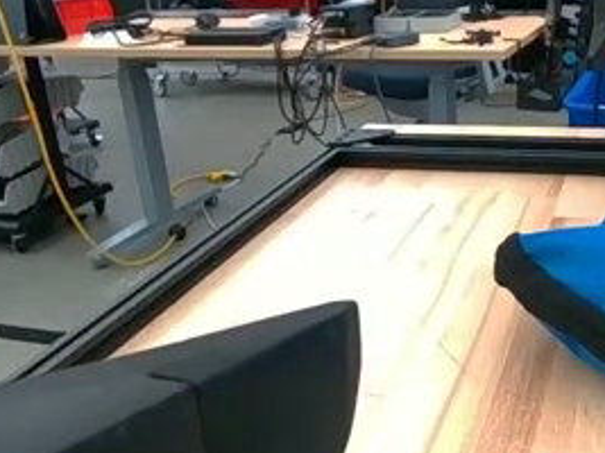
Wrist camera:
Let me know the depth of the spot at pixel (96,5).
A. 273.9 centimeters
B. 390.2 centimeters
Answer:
A
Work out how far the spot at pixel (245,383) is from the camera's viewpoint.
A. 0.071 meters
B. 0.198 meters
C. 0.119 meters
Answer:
A
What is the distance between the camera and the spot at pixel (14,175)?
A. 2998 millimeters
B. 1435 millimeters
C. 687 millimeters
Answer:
A
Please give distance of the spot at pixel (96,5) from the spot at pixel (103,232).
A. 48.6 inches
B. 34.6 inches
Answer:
B
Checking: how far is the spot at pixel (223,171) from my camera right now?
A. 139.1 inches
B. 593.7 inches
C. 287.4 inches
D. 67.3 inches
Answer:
A
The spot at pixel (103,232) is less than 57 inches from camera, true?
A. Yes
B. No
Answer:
B
